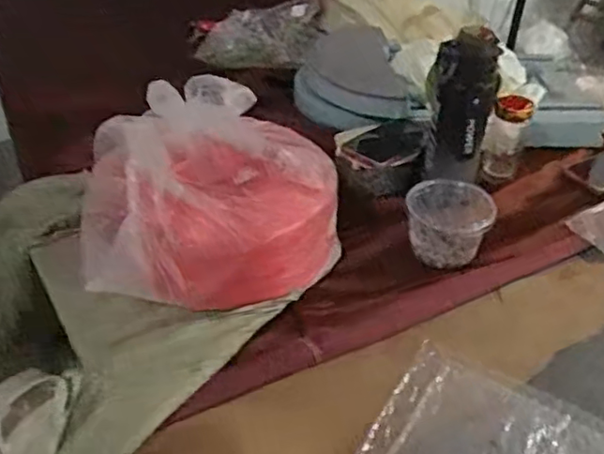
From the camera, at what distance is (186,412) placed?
629 mm

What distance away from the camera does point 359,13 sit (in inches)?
52.46

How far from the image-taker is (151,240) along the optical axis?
666 mm

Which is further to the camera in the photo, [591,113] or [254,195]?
[591,113]

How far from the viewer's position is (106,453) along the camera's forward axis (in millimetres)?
605

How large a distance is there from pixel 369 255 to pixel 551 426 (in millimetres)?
310

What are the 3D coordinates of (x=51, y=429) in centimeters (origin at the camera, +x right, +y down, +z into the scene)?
(-35.4, 28.5, 88.3)

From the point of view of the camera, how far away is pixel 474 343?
0.71 meters

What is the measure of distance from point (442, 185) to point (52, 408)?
2.077 ft

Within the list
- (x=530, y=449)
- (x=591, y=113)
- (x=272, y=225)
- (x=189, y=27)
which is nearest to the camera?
(x=530, y=449)

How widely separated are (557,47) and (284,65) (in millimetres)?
1742

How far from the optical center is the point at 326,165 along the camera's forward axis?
73.7 cm

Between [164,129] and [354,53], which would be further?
[354,53]

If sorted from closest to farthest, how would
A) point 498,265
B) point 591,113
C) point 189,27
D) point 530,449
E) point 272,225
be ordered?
1. point 530,449
2. point 272,225
3. point 498,265
4. point 591,113
5. point 189,27

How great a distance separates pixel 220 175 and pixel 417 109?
0.39m

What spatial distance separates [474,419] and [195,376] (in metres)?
0.29

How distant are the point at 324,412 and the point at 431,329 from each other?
0.17 m

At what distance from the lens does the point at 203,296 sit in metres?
0.71

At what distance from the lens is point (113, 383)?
648mm

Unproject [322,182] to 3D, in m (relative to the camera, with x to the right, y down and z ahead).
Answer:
(0.024, -0.052, 0.735)

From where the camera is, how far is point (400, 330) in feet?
2.37

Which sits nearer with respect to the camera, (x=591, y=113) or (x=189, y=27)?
(x=591, y=113)

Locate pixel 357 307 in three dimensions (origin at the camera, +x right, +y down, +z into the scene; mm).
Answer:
(67, 96, 754)
